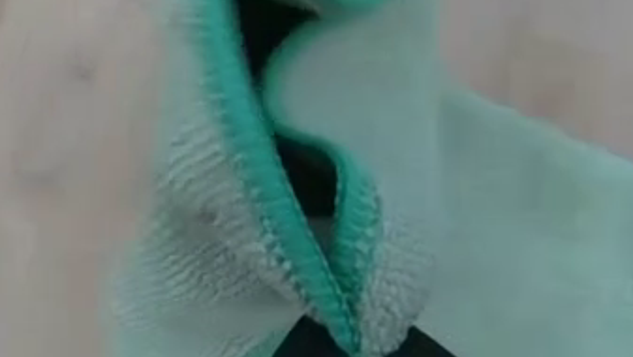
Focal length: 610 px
**Question:** Could you estimate how far the spot at pixel x=324, y=254 is from the camera?
**Answer:** 10.2cm

**Question:** How far do you reckon the spot at pixel x=468, y=130 is from the spot at pixel x=124, y=201?
**Answer:** 14.6cm

**Question:** Tell me how far into the scene the spot at pixel x=468, y=130 sits, measured from the camera.
**Answer:** 26.6cm

**Question:** What depth does the camera see the spot at pixel x=556, y=100 at?
**Answer:** 28.1cm

**Question:** Which sits in front relative to the camera, the spot at pixel x=594, y=280 or the spot at pixel x=385, y=243?
**Answer:** the spot at pixel x=385, y=243

**Question:** The spot at pixel x=124, y=201 is how far from the camera?
**Answer:** 22.7cm

